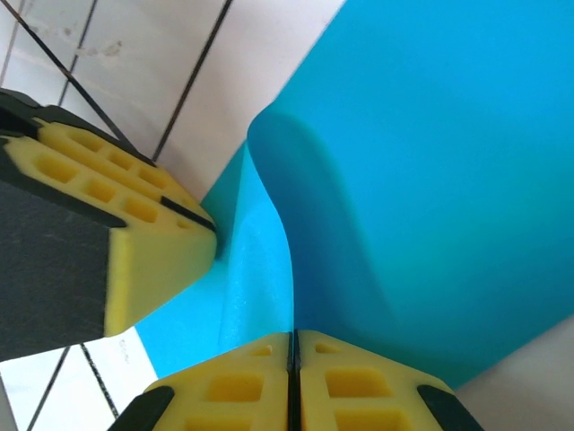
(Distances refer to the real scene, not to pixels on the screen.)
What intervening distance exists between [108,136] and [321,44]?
8.4cm

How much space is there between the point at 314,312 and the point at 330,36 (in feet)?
0.270

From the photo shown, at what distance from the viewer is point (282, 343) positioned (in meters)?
0.081

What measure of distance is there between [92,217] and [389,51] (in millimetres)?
88

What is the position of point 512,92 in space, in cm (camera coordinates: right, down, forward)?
(5.0, -2.8, 7.8)

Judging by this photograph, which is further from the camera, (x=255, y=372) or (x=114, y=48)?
(x=114, y=48)

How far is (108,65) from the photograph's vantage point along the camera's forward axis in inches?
6.98

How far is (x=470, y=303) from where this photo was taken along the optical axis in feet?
0.268

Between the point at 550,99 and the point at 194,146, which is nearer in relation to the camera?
the point at 550,99

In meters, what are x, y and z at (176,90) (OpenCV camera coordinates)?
(-0.046, -0.053, 0.146)

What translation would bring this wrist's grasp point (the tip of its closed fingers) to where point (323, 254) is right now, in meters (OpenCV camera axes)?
(0.009, -0.024, 0.011)

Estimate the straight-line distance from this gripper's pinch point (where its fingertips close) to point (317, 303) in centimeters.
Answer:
1.6

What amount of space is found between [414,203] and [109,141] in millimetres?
107

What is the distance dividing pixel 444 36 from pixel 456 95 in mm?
16

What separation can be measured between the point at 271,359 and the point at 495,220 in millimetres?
58

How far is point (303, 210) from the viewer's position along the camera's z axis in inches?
4.26

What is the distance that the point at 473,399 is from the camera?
81 mm

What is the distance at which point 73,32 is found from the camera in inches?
7.85

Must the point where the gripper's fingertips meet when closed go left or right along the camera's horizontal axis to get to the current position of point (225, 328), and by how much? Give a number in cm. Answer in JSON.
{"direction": "left", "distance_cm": 2.2}

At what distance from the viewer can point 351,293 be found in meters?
0.098

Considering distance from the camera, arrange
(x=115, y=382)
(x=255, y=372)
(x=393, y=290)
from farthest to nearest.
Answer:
(x=115, y=382) > (x=393, y=290) > (x=255, y=372)

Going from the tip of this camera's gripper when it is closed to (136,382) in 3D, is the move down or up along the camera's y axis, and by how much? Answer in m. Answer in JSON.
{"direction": "down", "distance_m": 0.037}

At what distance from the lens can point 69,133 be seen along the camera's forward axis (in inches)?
4.49

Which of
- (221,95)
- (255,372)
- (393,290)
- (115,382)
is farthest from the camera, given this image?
(115,382)

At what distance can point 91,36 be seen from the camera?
188 mm

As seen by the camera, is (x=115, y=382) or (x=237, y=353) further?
(x=115, y=382)

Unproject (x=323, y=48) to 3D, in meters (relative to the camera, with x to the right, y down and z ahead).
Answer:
(0.011, -0.052, 0.107)
